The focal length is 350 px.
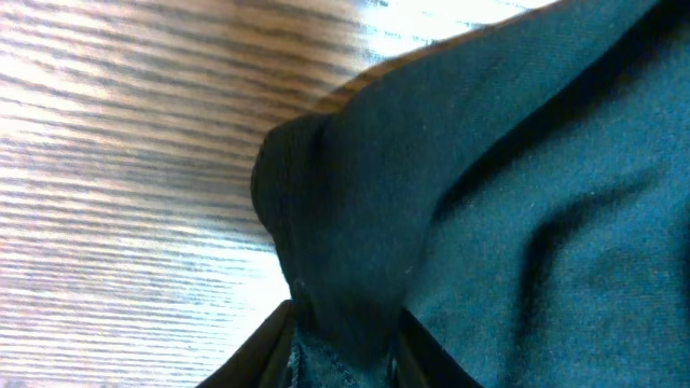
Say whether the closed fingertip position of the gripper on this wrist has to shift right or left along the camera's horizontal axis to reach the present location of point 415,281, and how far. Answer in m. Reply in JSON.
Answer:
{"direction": "right", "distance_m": 0.023}

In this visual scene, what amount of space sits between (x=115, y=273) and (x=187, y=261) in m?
0.022

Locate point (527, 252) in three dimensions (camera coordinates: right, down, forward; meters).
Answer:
(0.058, 0.019, 0.111)

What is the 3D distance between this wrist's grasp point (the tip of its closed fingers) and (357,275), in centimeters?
1.2

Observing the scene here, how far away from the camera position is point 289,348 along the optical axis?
0.079 metres

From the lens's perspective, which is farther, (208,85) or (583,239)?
(583,239)

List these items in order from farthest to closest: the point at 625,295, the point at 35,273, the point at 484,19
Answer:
the point at 625,295 > the point at 35,273 > the point at 484,19

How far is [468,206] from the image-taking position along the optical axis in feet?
0.328

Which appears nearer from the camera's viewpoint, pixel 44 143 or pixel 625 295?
pixel 44 143

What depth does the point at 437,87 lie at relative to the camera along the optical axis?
8.4 centimetres

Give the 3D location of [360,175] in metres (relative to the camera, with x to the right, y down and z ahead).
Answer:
(0.004, -0.005, 0.092)

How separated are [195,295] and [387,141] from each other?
0.076 metres

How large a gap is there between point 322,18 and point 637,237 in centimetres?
11.7

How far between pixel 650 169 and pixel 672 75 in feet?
0.084

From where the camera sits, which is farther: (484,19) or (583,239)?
(583,239)

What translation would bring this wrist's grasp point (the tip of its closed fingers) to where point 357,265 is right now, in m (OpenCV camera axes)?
(0.004, -0.014, 0.004)

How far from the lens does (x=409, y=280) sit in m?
0.108

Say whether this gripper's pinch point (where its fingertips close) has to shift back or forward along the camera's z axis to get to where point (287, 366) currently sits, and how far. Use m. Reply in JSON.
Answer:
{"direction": "back", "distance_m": 0.018}

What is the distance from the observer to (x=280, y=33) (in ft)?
0.259

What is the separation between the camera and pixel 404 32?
0.081 meters

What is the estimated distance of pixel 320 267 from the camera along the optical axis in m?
0.099

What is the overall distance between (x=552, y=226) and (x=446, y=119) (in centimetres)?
5.1

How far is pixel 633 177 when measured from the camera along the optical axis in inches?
3.93

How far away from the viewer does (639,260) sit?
116mm

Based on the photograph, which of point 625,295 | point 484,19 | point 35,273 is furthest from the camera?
point 625,295

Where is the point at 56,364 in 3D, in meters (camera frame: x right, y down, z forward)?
(-0.099, 0.058, 0.118)

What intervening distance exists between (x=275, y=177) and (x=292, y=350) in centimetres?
4.3
